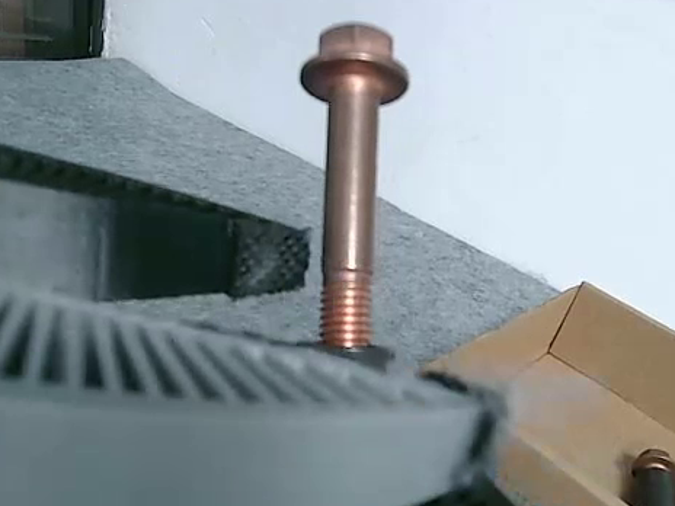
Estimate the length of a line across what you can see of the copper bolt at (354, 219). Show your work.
Real size ≈ 5.2 cm
Edge pixels: (354, 23), (354, 346)
Apparent size = 346 - 23 = 323 px
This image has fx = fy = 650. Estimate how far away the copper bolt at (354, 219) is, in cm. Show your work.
Distance = focal length · real size / apparent size = 650 · 5.2 / 323 = 10.5 cm
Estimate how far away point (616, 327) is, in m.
0.358
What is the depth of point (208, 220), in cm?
11.6
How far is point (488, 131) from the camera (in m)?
0.474
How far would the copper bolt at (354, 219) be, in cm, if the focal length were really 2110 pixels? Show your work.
Distance = focal length · real size / apparent size = 2110 · 5.2 / 323 = 34.0 cm
